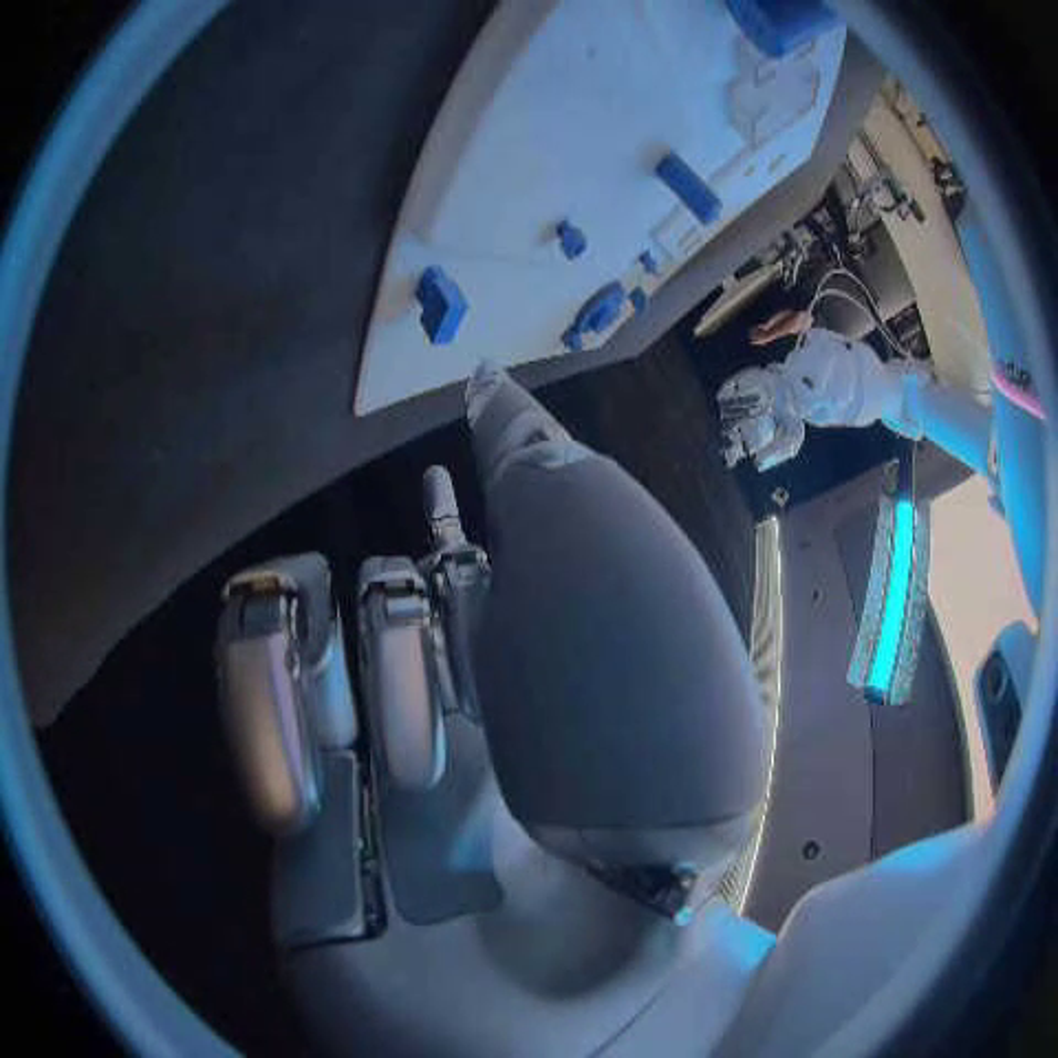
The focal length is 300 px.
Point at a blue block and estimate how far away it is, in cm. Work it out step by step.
Location: (441, 303)
Edge pixels: (434, 268), (449, 339)
Size in pixels = sqrt((449 - 434)^2 + (339 - 268)^2) = 73 px
Physical size ≈ 3.0 cm
Distance = focal length * physical size / size in pixels = 300 * 3.0 / 73 = 12.3 cm
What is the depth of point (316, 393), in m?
0.139
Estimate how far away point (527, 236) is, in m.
0.120
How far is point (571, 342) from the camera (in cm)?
29.3
